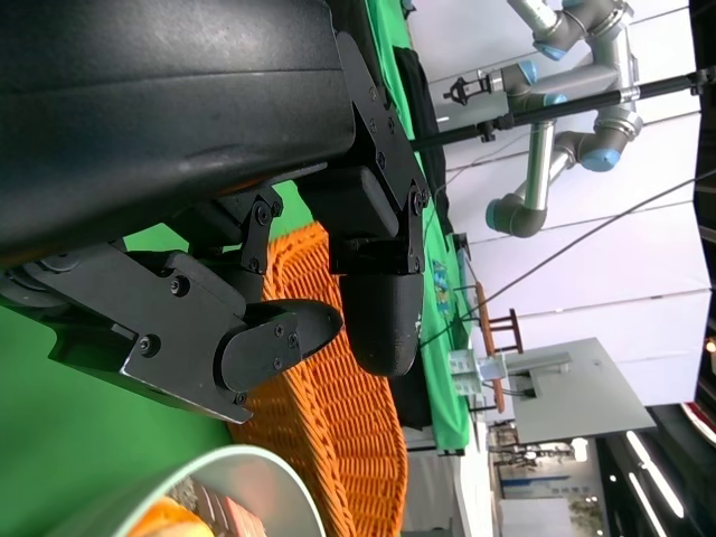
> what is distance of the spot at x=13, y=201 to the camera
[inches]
2.0 in
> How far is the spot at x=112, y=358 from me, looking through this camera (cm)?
7.6 cm
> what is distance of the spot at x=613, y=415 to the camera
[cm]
114.3 cm
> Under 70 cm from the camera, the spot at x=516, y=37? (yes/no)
no
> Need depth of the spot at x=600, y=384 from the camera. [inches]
50.4 in
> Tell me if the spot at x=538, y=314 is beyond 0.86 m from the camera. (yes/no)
yes
